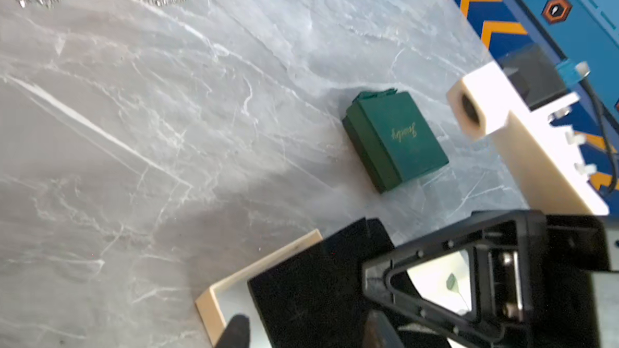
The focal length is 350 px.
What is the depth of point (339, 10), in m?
0.473
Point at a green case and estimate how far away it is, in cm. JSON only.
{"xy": [397, 144], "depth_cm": 33.5}
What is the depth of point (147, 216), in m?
0.229
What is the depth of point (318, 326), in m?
0.163
